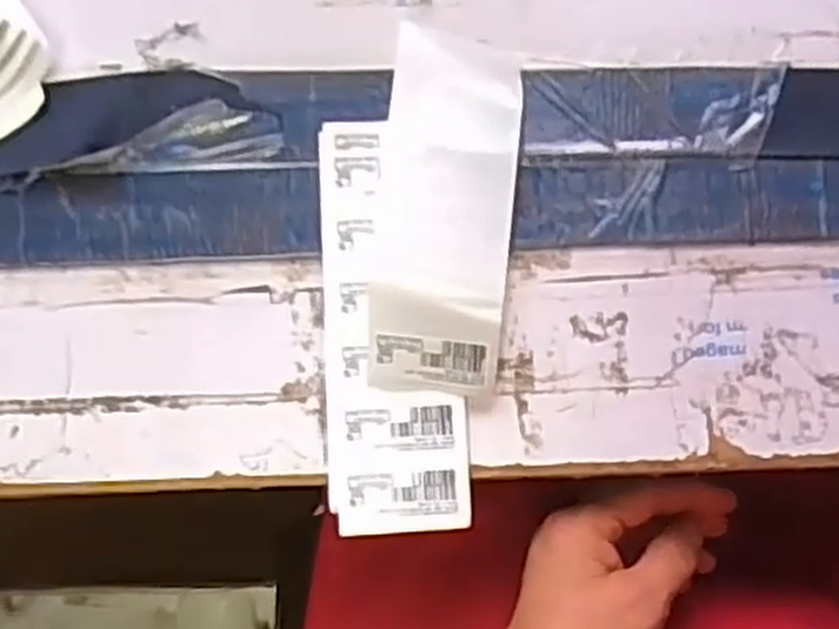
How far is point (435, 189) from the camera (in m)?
0.361
